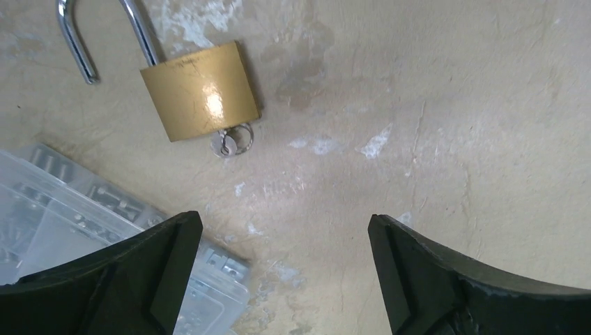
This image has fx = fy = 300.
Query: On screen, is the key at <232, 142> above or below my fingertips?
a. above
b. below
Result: a
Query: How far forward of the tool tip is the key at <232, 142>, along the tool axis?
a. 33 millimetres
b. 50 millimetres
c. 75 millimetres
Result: c
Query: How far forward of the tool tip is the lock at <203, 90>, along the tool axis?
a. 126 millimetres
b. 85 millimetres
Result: b
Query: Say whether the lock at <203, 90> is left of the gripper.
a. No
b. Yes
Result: b
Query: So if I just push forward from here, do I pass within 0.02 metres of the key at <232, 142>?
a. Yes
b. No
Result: b
